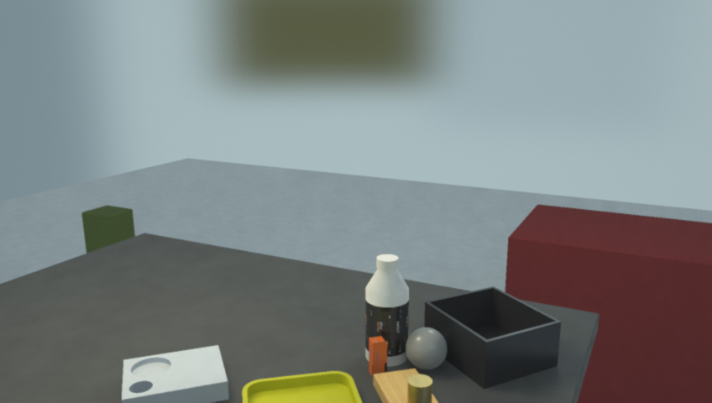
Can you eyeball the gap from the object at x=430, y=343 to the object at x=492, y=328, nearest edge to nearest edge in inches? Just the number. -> 0.3
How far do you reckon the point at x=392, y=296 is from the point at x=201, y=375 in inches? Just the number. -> 10.5
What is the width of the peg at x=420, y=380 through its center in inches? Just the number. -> 1.1
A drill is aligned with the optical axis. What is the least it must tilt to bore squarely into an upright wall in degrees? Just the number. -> 14
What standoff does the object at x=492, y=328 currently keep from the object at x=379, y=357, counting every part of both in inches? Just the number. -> 3.6
